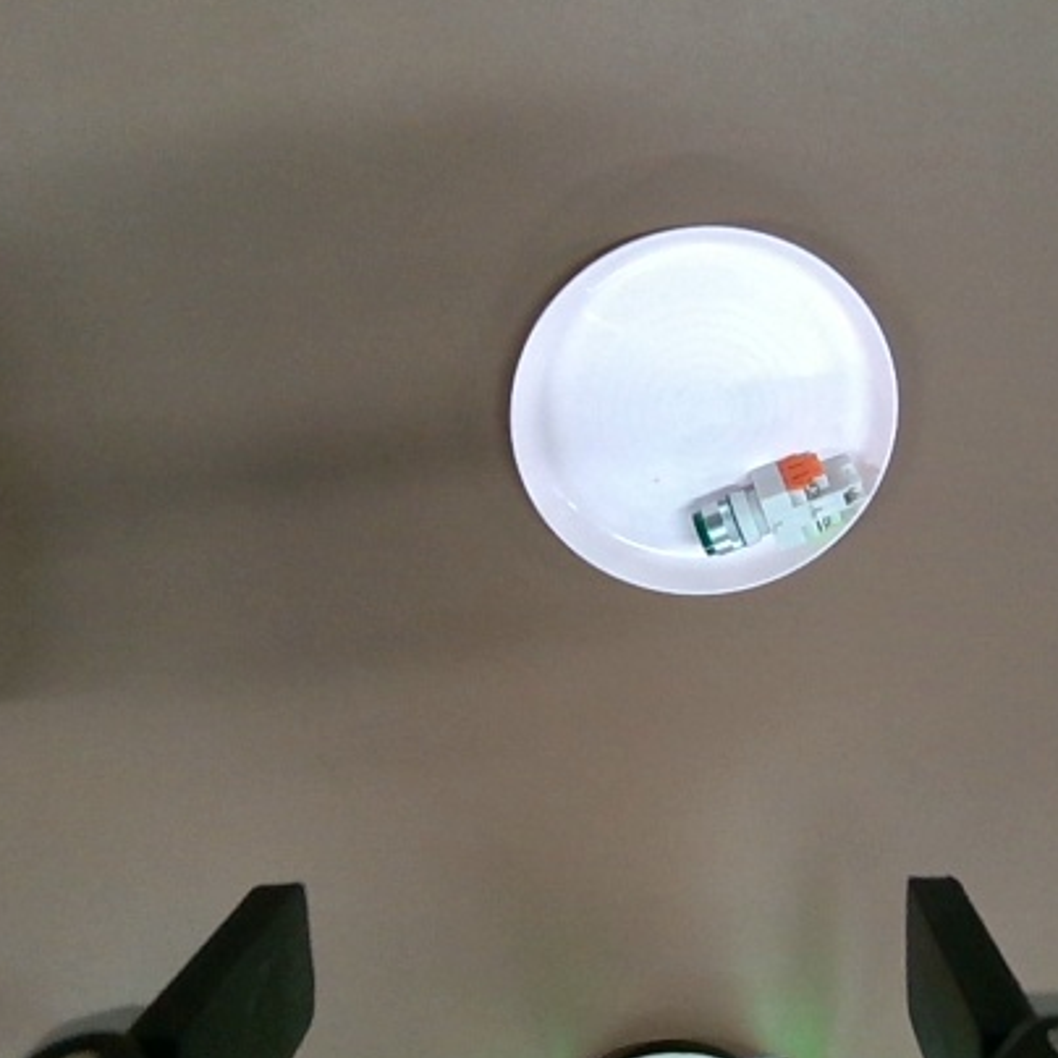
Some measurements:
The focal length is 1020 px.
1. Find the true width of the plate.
18.5 centimetres
